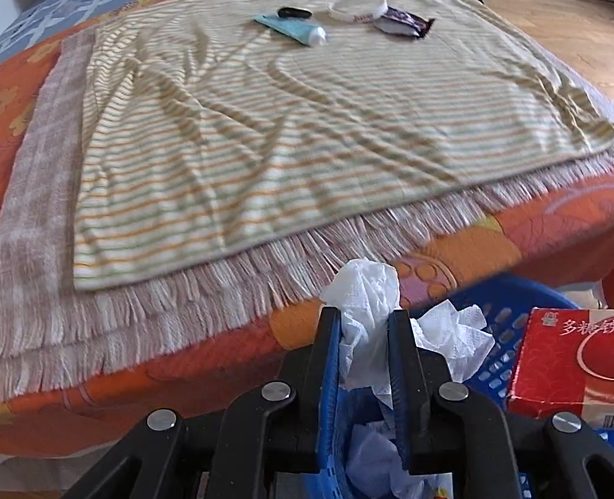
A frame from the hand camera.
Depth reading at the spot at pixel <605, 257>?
Maybe 0.326 m.
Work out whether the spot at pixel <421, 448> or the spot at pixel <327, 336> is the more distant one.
The spot at pixel <327, 336> is the more distant one.
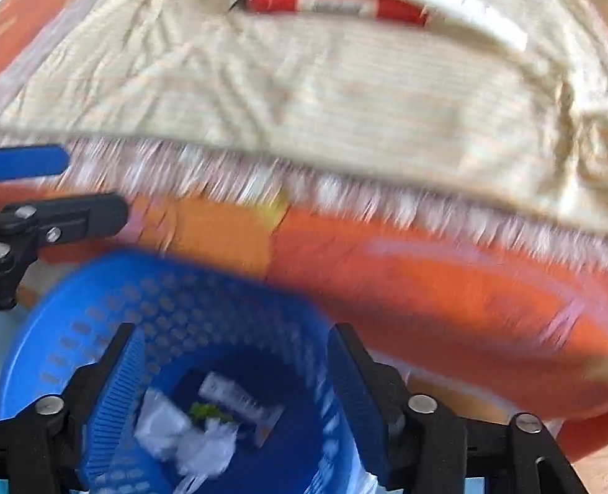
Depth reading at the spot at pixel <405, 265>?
Maybe 0.173 m.
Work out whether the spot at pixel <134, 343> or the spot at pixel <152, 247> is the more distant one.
The spot at pixel <152, 247> is the more distant one.
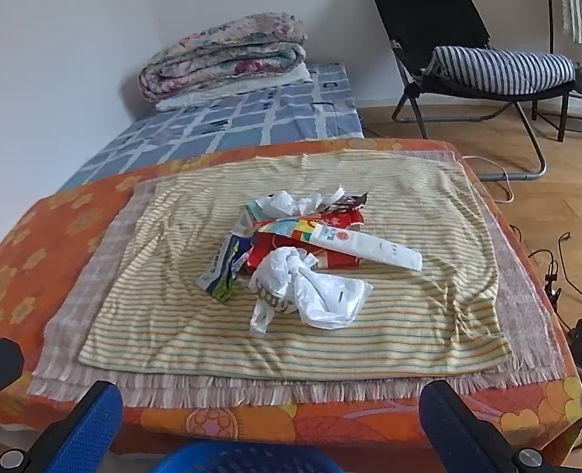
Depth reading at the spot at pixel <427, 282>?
Maybe 0.383 m.
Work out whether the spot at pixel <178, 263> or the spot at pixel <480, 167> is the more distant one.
The spot at pixel <480, 167> is the more distant one.
